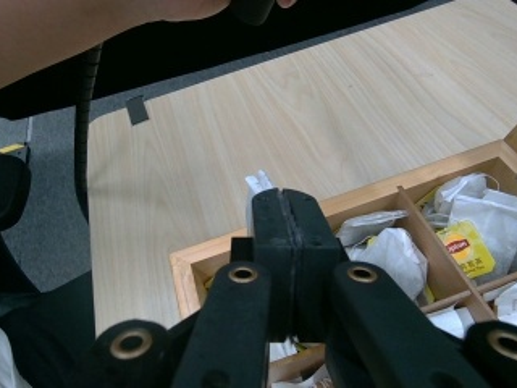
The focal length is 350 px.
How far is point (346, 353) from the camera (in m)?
0.069
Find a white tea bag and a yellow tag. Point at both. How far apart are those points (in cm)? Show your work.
White tea bag: pixel (395, 254), depth ~ 20.1 cm
Yellow tag: pixel (461, 238), depth ~ 20.6 cm
Gap across the image ~ 4.2 cm
Depth gap = 20.6 - 20.1 = 0.5 cm
Straight-line distance = sqrt(gap across the image**2 + depth gap**2) = sqrt(4.2**2 + 0.5**2) = 4.2 cm
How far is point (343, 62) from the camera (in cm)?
41.4
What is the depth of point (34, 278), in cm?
101.8
